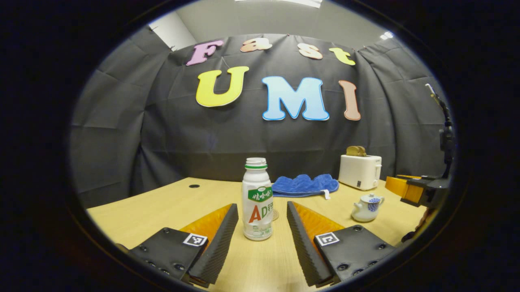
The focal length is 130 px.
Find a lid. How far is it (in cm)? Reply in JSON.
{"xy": [255, 162], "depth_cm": 22.5}
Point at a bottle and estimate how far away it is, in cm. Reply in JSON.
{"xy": [257, 191], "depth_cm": 20.9}
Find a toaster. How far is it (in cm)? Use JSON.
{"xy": [360, 167], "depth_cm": 45.9}
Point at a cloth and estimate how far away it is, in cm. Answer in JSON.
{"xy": [302, 187], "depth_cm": 50.3}
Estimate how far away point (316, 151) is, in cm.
67.2
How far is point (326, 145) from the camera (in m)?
0.670
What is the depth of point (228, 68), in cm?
69.9
